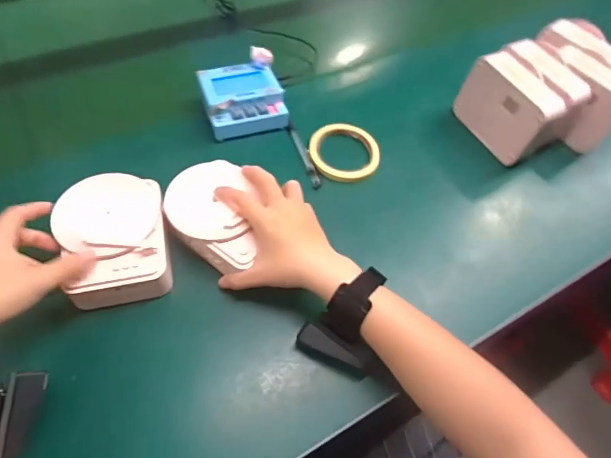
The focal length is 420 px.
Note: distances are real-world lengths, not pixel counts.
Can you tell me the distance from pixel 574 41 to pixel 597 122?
0.474ft

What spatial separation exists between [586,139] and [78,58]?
78.0 centimetres

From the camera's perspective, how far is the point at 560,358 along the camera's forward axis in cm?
127.2

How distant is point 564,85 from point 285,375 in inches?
20.69

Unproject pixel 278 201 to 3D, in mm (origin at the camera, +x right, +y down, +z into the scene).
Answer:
(-28, -29, 437)

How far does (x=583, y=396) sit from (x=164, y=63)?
1425mm

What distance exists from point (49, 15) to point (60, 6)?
0.98 inches

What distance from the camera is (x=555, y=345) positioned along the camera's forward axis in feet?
4.183

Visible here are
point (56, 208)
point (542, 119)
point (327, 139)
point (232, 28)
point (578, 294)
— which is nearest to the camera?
point (56, 208)

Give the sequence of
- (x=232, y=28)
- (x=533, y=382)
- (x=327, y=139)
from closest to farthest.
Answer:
1. (x=327, y=139)
2. (x=232, y=28)
3. (x=533, y=382)

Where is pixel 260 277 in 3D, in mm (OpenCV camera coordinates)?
(-45, 48, 413)

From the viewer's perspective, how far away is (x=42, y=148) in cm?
55.9

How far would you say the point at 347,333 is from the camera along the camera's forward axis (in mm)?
389

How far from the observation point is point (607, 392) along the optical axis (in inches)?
46.20

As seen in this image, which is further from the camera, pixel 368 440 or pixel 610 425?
pixel 610 425

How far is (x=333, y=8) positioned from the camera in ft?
2.723

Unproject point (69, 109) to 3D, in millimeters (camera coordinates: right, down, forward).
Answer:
(-347, -176, 614)

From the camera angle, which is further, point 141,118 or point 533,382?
point 533,382

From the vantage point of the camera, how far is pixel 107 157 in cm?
59.7

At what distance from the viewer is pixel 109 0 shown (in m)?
0.789

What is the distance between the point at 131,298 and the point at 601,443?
56.58 inches

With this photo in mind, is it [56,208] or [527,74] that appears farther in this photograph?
[527,74]

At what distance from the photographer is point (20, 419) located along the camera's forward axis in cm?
33.1
